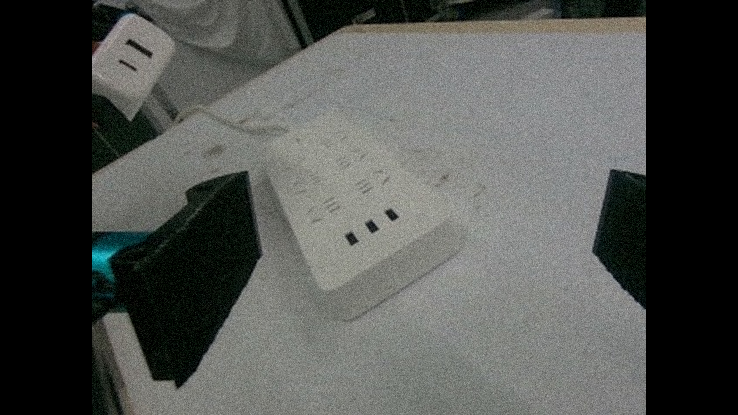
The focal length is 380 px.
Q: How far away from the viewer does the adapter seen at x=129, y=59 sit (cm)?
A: 20.8 centimetres.
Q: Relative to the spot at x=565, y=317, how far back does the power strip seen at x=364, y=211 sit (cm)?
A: 6.4 centimetres.
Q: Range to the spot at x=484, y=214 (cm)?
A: 24.3 centimetres.
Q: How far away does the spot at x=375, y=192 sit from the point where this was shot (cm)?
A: 25.1 centimetres.
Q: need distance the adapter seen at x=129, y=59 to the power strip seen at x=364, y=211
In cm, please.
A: 15.2 centimetres.
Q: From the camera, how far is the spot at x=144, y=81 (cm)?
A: 21.1 centimetres.
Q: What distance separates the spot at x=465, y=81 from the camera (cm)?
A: 39.2 centimetres.
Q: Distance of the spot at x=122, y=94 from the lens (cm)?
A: 20.6 centimetres.
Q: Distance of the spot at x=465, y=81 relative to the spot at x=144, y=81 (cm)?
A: 29.4 centimetres.
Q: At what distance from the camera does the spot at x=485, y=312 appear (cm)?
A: 19.3 centimetres.
